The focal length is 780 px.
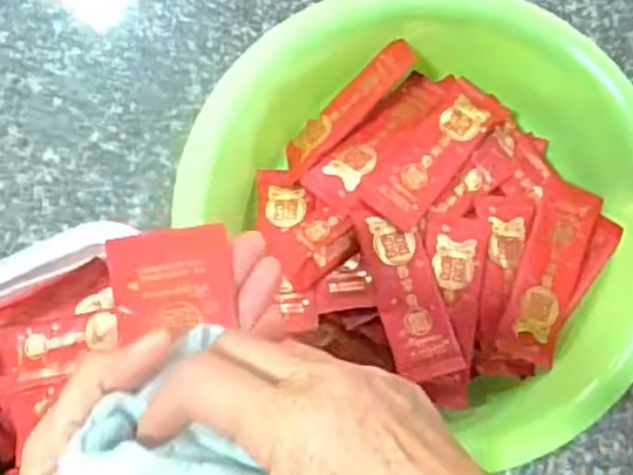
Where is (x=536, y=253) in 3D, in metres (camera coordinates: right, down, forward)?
(0.161, 0.012, 0.563)

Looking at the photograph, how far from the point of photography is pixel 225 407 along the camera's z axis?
0.256 m

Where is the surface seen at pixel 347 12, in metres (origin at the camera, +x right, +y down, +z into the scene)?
(0.023, -0.166, 0.564)

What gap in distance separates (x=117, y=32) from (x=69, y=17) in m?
0.044

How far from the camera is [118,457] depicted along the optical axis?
0.265 meters

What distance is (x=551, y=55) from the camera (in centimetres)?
55.2

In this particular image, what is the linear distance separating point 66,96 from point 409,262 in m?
0.327

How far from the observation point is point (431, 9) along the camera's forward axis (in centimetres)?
57.0

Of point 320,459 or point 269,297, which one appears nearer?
point 320,459

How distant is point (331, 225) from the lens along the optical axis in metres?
0.558

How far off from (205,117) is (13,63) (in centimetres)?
22.4

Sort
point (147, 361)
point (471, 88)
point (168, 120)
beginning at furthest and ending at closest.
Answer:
1. point (168, 120)
2. point (471, 88)
3. point (147, 361)

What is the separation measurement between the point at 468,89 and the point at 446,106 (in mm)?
22

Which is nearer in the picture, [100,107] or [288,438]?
[288,438]

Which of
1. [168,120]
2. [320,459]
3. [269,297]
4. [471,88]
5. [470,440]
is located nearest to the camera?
[320,459]

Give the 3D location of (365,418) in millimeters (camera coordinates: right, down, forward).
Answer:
(16, 57, 249)

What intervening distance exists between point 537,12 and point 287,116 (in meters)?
0.201

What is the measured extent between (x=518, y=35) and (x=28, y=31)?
41.2cm

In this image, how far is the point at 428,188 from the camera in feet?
1.845

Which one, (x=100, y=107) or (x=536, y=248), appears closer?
(x=536, y=248)

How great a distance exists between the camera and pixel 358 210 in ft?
1.826

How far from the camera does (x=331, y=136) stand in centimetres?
58.6

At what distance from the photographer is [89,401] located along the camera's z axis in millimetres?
289
